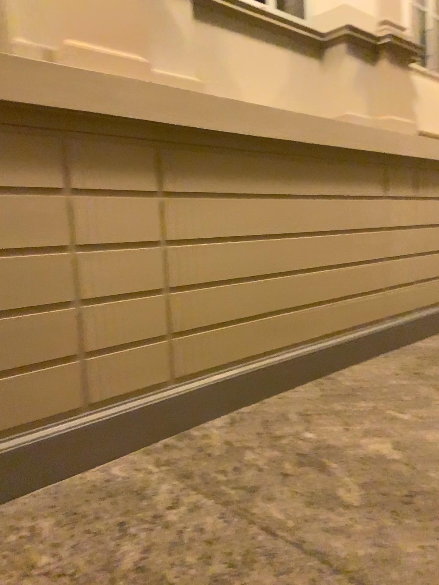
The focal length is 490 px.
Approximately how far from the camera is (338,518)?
2.12 meters

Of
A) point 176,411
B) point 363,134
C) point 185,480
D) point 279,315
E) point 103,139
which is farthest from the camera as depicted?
point 363,134

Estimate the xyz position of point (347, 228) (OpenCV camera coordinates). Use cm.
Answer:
(122, -54, 459)

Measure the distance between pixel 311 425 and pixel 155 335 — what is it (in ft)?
3.80

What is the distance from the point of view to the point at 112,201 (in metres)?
2.82

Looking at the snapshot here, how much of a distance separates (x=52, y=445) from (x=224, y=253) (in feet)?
5.51

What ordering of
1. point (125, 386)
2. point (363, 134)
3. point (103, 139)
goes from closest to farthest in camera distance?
point (103, 139)
point (125, 386)
point (363, 134)

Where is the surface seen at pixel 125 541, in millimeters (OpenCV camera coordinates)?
(-390, 1075, 2043)

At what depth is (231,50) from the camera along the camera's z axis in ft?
13.0

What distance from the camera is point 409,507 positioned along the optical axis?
2.19m

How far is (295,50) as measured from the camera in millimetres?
4430

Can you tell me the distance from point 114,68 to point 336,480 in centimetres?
252

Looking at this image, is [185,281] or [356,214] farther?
[356,214]

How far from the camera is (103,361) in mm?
2842

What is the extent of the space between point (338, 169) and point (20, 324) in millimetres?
3140

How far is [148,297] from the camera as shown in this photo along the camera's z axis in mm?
3041

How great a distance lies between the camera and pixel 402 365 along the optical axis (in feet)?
14.1

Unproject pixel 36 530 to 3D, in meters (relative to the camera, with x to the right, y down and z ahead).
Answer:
(-0.80, 1.08, 2.14)

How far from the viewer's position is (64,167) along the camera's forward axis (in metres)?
2.60

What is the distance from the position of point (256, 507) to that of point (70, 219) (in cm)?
174

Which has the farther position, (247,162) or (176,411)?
(247,162)

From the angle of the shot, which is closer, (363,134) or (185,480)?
(185,480)

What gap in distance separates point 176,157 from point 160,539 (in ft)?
7.15
